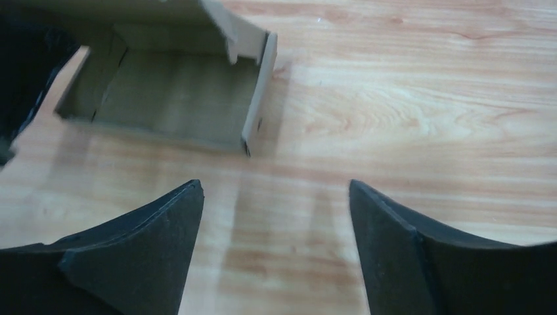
Guess how far the surface at (104, 250) is from the lens. Use m. Format: JSON

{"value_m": 0.070}

Estimate the distance from the camera to the surface at (358, 48). Use m. Format: JSON

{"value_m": 0.224}

Say whether the surface at (512, 266) is located less than 0.03 m from the camera that shot this. Format: JSON

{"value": false}

Estimate the camera's range to the surface at (352, 61). Use m. Format: JSON

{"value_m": 0.221}

Find the depth of the surface at (119, 202). Use m. Format: JSON

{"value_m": 0.200}

In this picture, how far from the camera is the surface at (263, 147) in m? Format: JSON

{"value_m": 0.205}

Need depth of the surface at (18, 86) from the camera. Use m. Format: JSON

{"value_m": 0.144}

